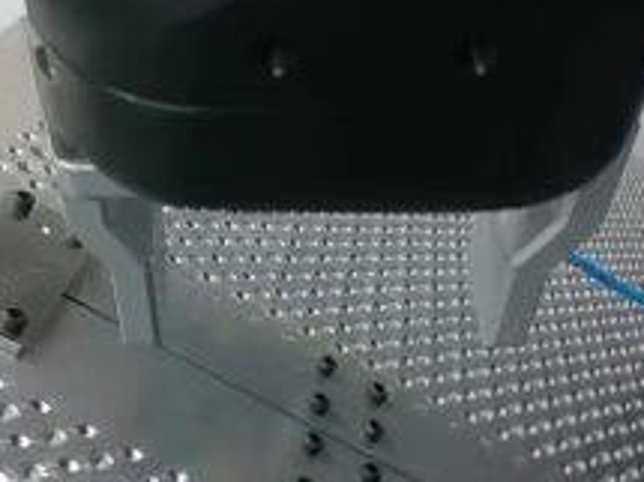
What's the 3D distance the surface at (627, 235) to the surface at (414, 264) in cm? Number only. 35.7
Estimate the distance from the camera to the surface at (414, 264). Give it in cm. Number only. 60.4
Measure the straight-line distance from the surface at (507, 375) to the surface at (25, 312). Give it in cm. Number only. 29.9
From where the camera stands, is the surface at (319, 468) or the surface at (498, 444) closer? surface at (319, 468)
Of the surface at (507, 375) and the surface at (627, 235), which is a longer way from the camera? surface at (627, 235)
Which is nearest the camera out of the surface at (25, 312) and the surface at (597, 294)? surface at (25, 312)
